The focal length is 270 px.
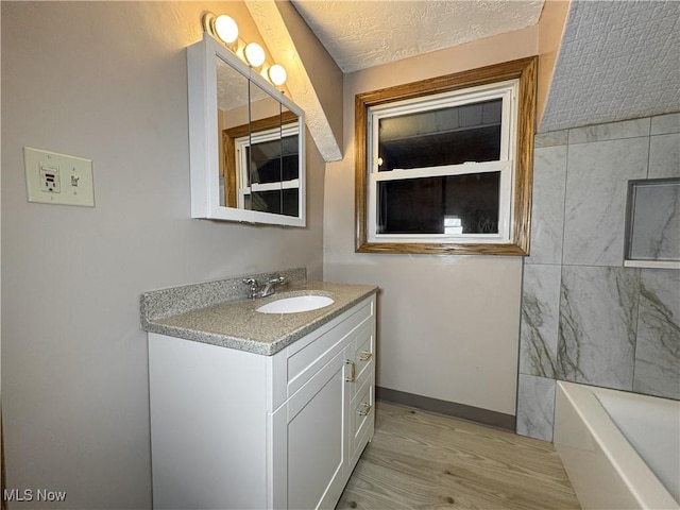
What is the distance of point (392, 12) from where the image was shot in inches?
54.9

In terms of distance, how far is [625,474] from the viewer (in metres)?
0.92

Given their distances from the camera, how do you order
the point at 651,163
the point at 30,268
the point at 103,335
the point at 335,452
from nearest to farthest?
the point at 30,268 → the point at 103,335 → the point at 335,452 → the point at 651,163

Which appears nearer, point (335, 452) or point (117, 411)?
point (117, 411)

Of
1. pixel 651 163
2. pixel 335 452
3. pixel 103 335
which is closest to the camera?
pixel 103 335

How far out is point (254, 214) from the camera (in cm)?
128

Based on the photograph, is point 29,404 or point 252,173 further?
point 252,173

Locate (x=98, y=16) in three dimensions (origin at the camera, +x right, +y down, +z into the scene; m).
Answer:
(-0.70, -0.70, 0.79)

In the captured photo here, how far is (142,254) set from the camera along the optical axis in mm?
916

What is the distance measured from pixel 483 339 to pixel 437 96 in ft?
5.15

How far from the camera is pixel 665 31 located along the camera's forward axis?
38.8 inches

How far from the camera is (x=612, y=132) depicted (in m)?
1.38

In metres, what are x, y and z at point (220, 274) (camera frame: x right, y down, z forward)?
(-0.53, 0.09, 1.21)

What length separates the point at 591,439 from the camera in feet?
3.73

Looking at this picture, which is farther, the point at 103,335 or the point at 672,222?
the point at 672,222

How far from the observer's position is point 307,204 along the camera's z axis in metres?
1.85

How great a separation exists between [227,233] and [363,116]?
1.28 meters

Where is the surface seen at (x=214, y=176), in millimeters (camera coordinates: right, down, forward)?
(-485, -301, 1047)

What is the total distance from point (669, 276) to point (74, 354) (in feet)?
7.98

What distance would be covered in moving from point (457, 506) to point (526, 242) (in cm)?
134

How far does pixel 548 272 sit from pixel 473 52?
1352 millimetres

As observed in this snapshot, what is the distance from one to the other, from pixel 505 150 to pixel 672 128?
2.22 ft

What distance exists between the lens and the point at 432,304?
179 centimetres
